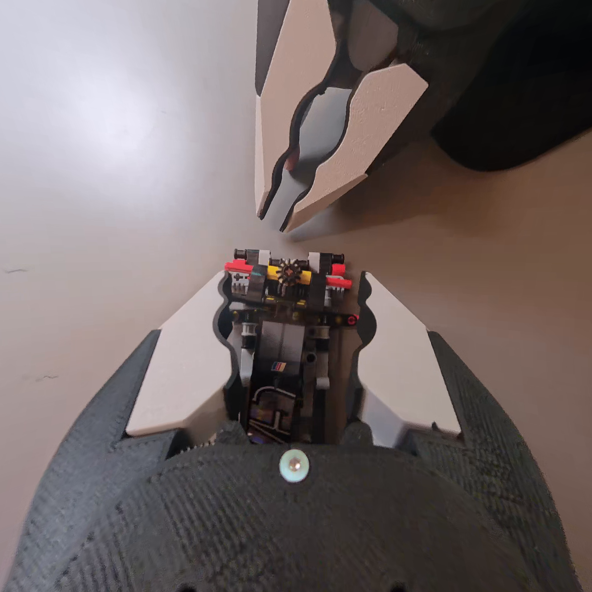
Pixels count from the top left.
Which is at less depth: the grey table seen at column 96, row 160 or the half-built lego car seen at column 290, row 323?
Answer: the half-built lego car
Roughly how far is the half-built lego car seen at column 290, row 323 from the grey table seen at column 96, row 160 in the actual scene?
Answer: approximately 19cm
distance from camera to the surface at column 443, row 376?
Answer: approximately 7cm
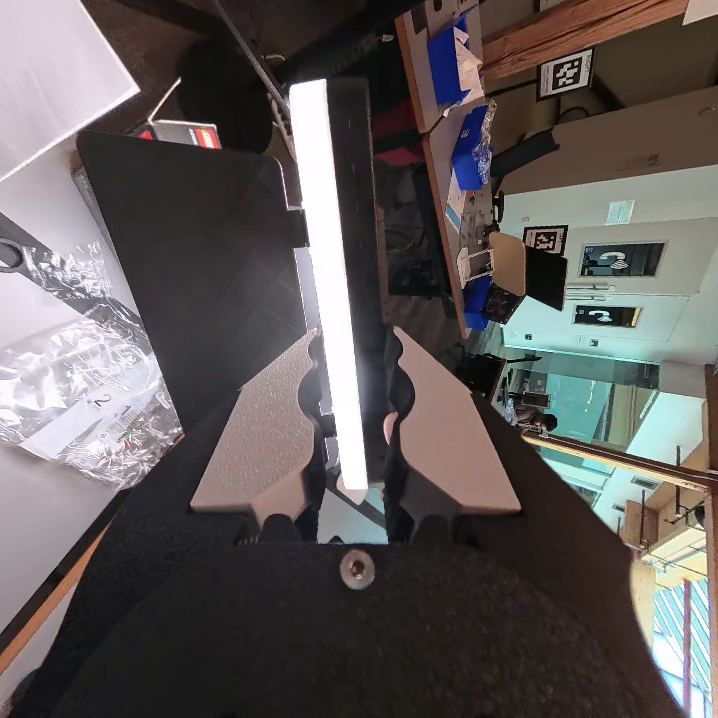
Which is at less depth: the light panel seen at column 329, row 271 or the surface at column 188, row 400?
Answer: the light panel seen at column 329, row 271
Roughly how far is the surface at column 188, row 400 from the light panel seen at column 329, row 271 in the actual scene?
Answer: approximately 10cm
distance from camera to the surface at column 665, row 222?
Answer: approximately 341cm
